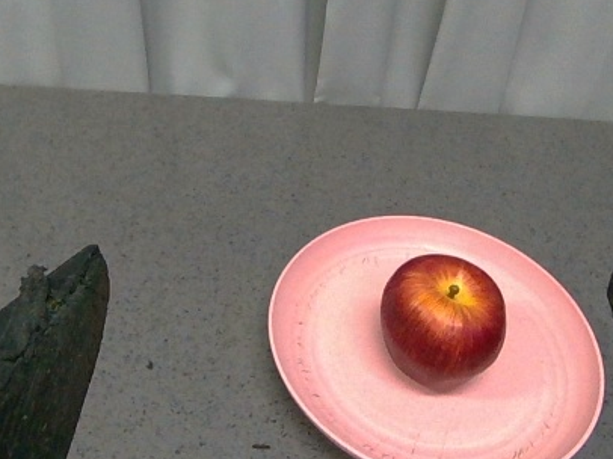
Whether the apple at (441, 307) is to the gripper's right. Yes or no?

yes

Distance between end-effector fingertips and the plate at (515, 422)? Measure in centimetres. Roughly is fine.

Approximately 34 centimetres.

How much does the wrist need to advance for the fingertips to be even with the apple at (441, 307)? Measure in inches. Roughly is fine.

8 inches along the approach axis.

